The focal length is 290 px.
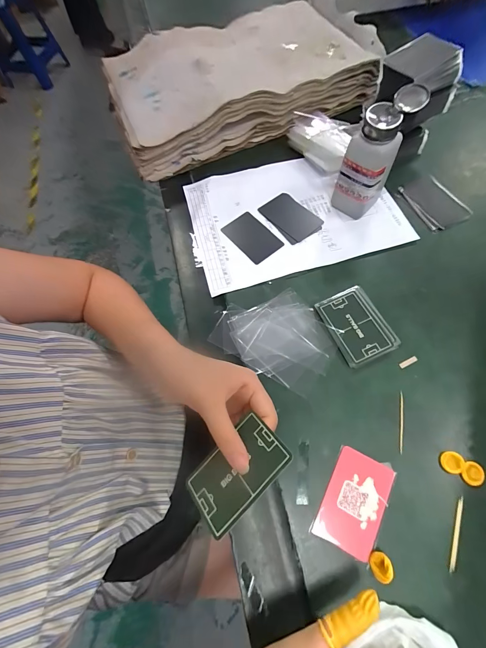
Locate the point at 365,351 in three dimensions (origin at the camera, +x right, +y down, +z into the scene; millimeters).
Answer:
(141, 32, 337)

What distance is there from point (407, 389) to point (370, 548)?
0.16 m

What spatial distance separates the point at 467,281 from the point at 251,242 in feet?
0.92

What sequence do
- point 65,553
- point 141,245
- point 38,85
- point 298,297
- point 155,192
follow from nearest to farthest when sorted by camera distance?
point 65,553, point 298,297, point 141,245, point 155,192, point 38,85

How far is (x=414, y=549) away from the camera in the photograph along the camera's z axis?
27.0 centimetres

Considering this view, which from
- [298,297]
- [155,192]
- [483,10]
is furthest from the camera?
[155,192]

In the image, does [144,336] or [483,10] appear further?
[483,10]

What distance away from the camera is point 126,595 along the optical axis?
397 millimetres

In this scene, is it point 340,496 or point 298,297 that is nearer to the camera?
point 340,496

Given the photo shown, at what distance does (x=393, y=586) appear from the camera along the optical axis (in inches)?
10.16

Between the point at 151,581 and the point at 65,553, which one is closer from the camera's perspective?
the point at 65,553

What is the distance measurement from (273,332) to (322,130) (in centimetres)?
32.8

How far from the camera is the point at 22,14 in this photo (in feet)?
5.97

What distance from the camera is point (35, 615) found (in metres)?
0.19

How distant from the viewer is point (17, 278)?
0.29 m

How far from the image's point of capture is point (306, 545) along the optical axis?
278 mm

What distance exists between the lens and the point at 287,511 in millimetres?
290

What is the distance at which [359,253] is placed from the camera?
39.6cm

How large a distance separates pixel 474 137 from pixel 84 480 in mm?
693

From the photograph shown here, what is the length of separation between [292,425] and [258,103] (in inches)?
17.86

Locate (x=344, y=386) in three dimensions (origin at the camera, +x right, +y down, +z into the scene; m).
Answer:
(0.114, 0.070, 0.327)

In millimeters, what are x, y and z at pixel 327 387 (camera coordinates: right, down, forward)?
(95, 71, 329)

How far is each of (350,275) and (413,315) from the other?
9.0 cm
